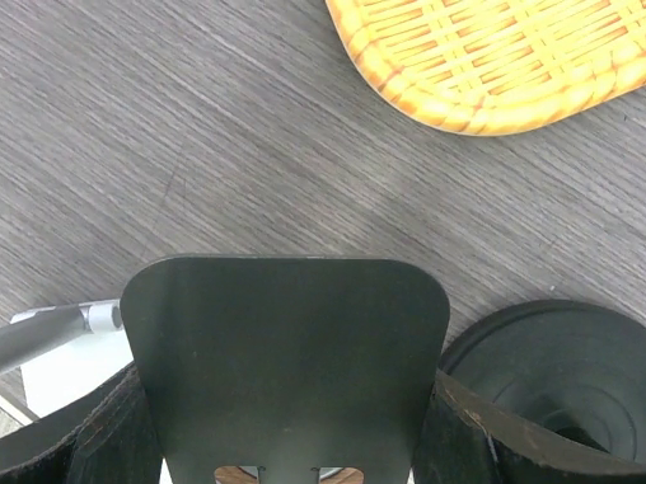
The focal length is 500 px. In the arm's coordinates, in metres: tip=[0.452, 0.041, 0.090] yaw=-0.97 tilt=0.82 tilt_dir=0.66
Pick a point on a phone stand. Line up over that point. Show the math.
Phone stand: at (285, 369)
Going straight down, the gripper lands at: (287, 368)
Error right in the image ~ 0.002 m
Error up in the image ~ 0.007 m
Image right, in the arm's axes = (cos(yaw), sin(yaw)) = (cos(-0.97), sin(-0.97)) = (0.565, -0.825)
Image up, in the arm's axes = (-sin(yaw), cos(yaw)) = (0.825, 0.565)
Move = error right * image right + error up * image up = 0.002 * (0.565, -0.825) + 0.007 * (0.825, 0.565) = (0.007, 0.002) m
Goal = tip + move = (0.452, 0.041) + (0.007, 0.002) = (0.459, 0.043) m
Length of the move = sqrt(0.007**2 + 0.002**2) = 0.007 m
Lined up to begin with (within 0.02 m)? 0.007 < 0.02, so yes
